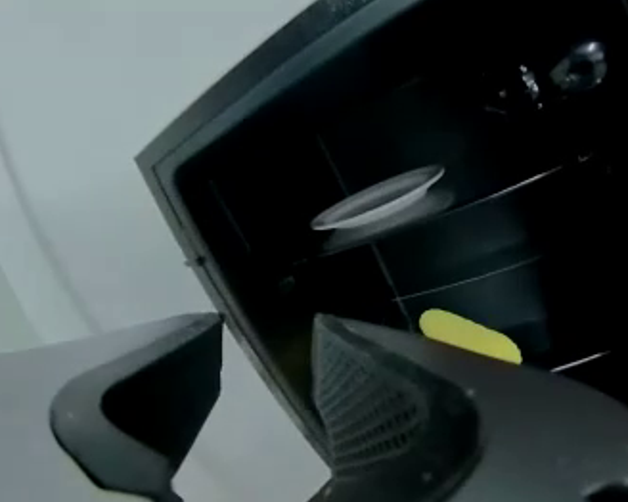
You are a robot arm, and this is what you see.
What's the depth of the white plate at column 380, row 198 in this frame? In metres, please. Format: JSON Answer: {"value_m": 0.334}
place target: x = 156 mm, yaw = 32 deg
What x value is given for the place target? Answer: The place target's x value is 156 mm.
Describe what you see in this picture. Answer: Two dark gripper fingers reach toward a dark, open compartment with a pale frame around it, holding a white plate, a yellow elongated item and some shiny objects at the back.
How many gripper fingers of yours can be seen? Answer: Two of your gripper fingers can be seen.
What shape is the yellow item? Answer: Elongated with rounded ends
Which of point column 69, row 108 and the spot at column 470, row 338 is at the greater distance from the camera? Format: JSON Answer: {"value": "point column 69, row 108"}
If you measured from the camera, would point column 209, row 43 or point column 276, row 102 be closer? Format: JSON Answer: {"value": "point column 276, row 102"}
